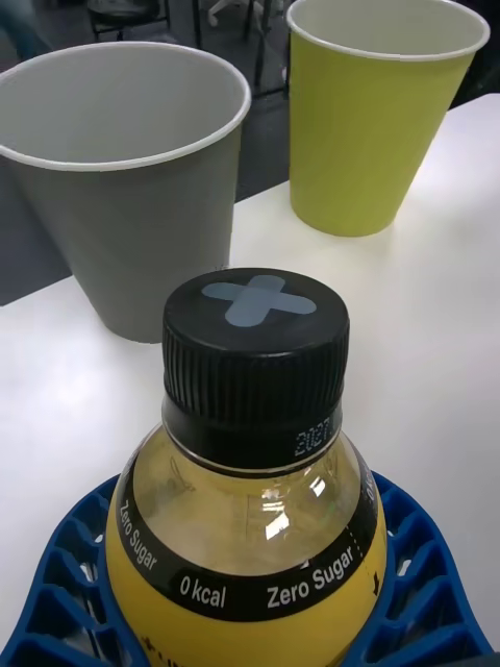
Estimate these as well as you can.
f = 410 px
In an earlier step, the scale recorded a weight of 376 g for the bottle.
> Is the gray bin at 125,188 at less than 20 centimetres from the camera?
Nope
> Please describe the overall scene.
A bottle with a black cap and a yellow and black label is positioned between blue gripper fingers in the foreground. Behind it, a gray cup stands on the left and a yellow-green cup on the right, both on a white table. Dark flooring and parts of furniture are visible in the background.
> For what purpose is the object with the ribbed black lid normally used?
Holding a drink
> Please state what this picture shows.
The picture shows a bottle with a black cap held in a blue gripper, with a gray cup and a yellow-green cup standing on a white table.
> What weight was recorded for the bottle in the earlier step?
376 g
